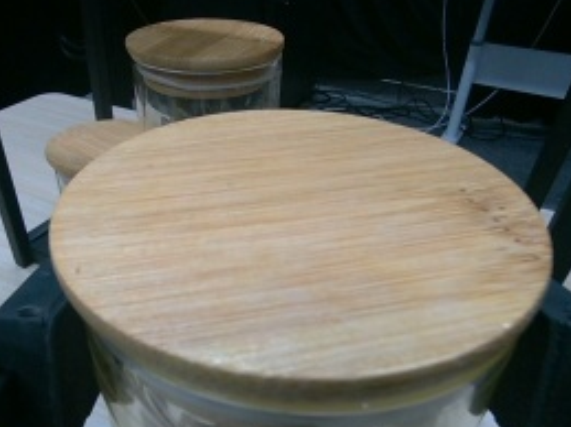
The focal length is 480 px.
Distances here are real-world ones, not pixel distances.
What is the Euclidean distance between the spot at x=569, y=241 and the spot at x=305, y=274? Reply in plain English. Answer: From the spot at x=569, y=241 to the spot at x=305, y=274 it is 5 inches.
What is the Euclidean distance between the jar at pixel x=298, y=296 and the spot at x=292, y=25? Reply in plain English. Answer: From the jar at pixel x=298, y=296 to the spot at x=292, y=25 it is 73 inches.
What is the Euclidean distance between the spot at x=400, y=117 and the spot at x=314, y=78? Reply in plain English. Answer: From the spot at x=400, y=117 to the spot at x=314, y=78 it is 17 inches.
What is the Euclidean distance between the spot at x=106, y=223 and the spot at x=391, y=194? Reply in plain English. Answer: From the spot at x=106, y=223 to the spot at x=391, y=194 it is 2 inches.
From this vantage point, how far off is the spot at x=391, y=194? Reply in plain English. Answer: Seen from the camera, the spot at x=391, y=194 lies at a depth of 3 inches.
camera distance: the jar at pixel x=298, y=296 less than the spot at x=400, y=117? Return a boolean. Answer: True
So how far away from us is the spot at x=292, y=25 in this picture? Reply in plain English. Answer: The spot at x=292, y=25 has a depth from the camera of 70 inches.
